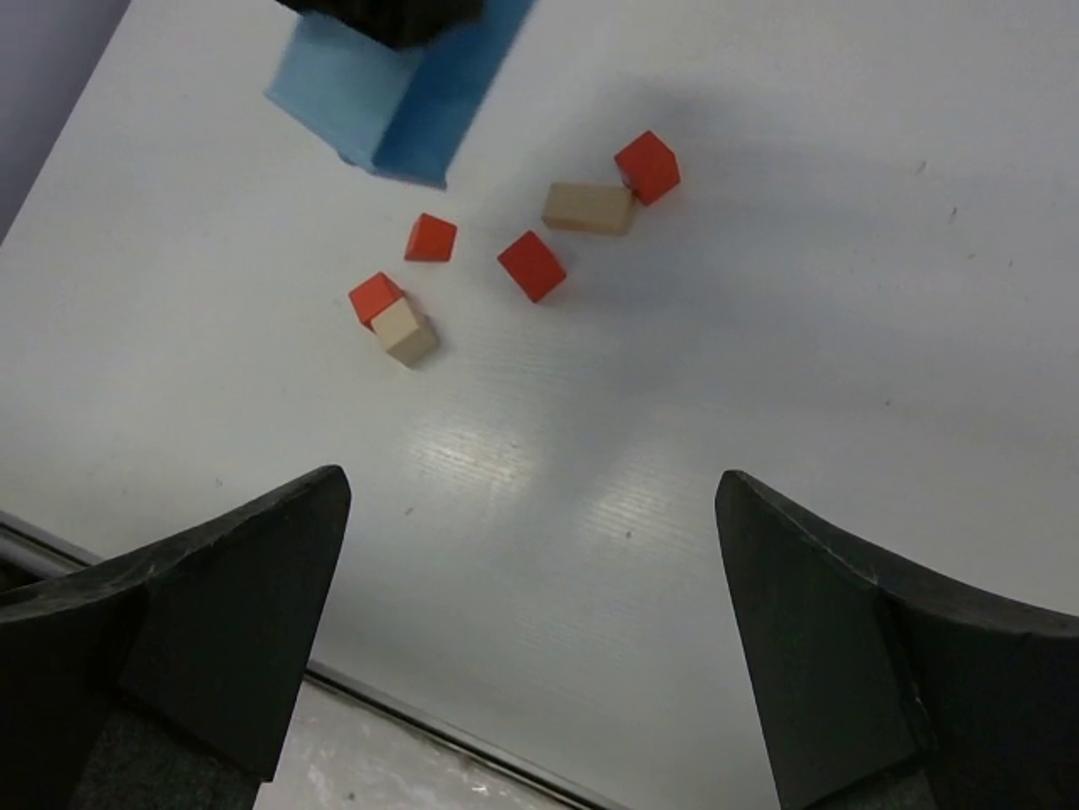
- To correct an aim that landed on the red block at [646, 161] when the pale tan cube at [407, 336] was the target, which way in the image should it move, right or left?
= left
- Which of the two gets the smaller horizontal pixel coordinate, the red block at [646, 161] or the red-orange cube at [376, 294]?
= the red-orange cube
